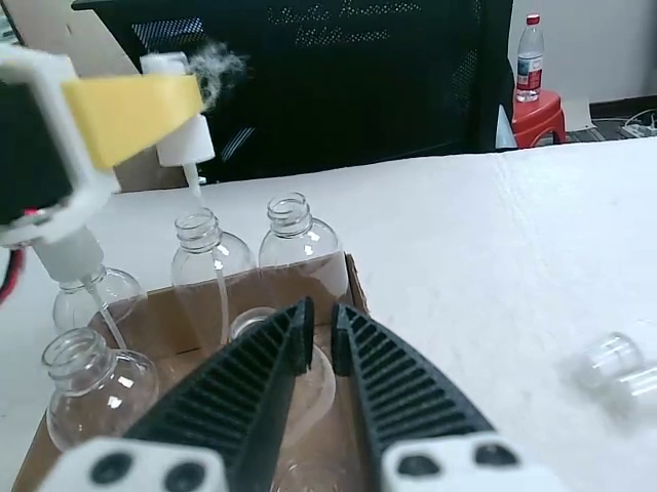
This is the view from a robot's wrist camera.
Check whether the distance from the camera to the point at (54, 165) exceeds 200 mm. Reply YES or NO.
NO

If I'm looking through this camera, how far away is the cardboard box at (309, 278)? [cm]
22.8

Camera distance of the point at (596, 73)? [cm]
206.6

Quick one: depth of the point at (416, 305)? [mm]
324

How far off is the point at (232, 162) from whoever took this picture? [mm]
699

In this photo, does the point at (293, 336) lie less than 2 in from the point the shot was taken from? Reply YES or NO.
NO

